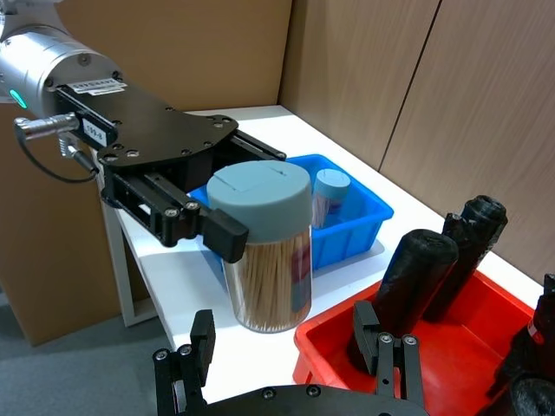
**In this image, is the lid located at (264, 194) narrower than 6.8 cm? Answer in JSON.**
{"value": true}

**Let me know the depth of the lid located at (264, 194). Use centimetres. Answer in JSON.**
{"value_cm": 14.7}

